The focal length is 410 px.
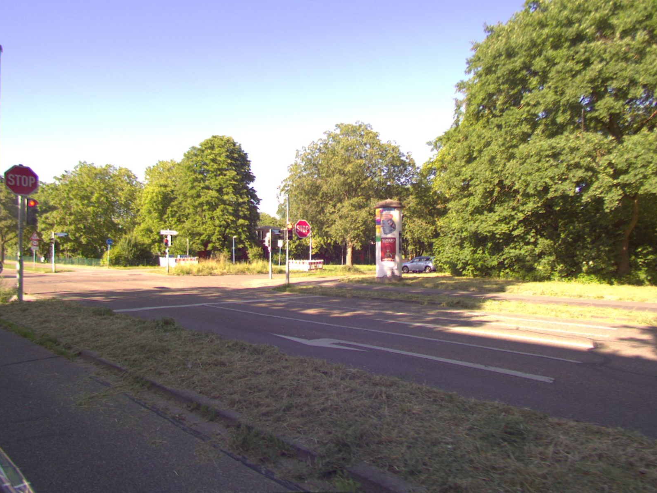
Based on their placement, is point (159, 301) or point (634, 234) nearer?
point (159, 301)

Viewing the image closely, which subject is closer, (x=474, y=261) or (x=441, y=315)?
(x=441, y=315)

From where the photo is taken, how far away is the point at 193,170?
5458cm

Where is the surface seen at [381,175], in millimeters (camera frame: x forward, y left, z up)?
(27727, -3539, 4677)

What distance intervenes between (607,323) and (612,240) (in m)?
10.7

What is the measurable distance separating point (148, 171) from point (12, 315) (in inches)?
2841

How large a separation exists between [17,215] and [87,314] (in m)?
54.8

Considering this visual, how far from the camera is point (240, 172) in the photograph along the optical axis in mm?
58339

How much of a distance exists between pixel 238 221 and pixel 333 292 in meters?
40.8

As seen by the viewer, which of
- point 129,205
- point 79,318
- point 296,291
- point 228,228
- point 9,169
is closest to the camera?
point 79,318

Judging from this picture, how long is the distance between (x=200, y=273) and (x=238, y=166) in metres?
25.9

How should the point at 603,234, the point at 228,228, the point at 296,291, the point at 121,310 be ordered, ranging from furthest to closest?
1. the point at 228,228
2. the point at 603,234
3. the point at 296,291
4. the point at 121,310

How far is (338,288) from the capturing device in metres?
18.8

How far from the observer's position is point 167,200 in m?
56.8

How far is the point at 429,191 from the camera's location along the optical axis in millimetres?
31718

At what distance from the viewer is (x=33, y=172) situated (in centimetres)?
1256

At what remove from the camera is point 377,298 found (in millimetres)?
15828

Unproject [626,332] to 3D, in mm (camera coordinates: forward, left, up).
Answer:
(8500, -6009, -1686)

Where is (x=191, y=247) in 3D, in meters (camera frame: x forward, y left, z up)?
(48.13, 16.38, -0.17)

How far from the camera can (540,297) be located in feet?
48.8

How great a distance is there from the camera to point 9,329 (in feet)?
25.4

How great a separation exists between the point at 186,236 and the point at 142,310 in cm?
4618
